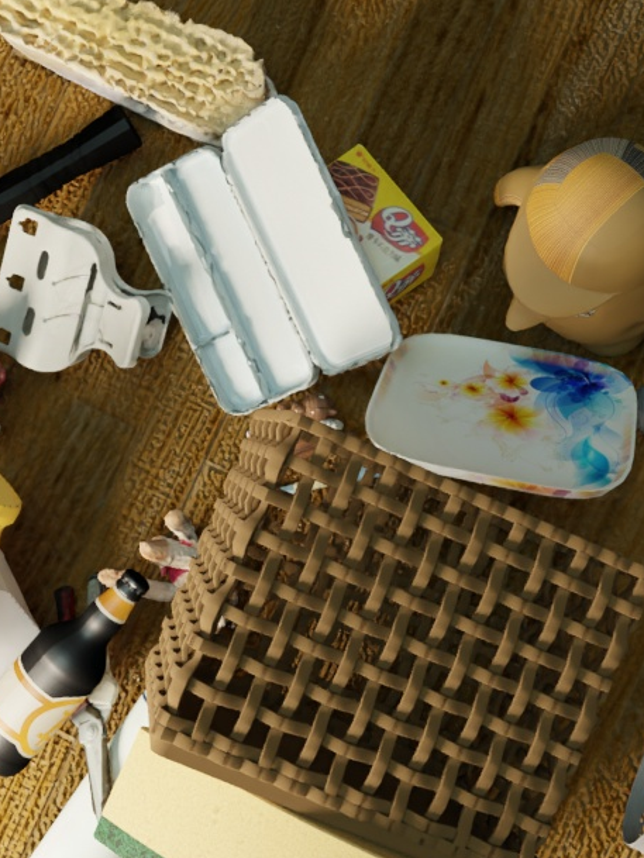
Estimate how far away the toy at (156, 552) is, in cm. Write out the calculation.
Edges: (97, 584), (182, 511)
Real size parallel to the image plane ≈ 8.8 cm
Size in pixels = √((182 - 97)² + (584 - 511)²) = 112 px
Focal length ≈ 1290 px
Distance = focal length · real size / size in pixels = 1290 · 8.8 / 112 = 101.4 cm
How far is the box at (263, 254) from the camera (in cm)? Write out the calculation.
Edges: (227, 128), (342, 373)
Real size parallel to the image plane ≈ 20.7 cm
Size in pixels = √((342 - 227)² + (373 - 128)²) = 271 px
Distance = focal length · real size / size in pixels = 1290 · 20.7 / 271 = 98.5 cm
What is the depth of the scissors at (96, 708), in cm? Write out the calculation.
Edges: (72, 587), (100, 814)
Real size parallel to the image plane ≈ 17.8 cm
Size in pixels = √((100 - 72)² + (814 - 587)²) = 229 px
Distance = focal length · real size / size in pixels = 1290 · 17.8 / 229 = 100.3 cm
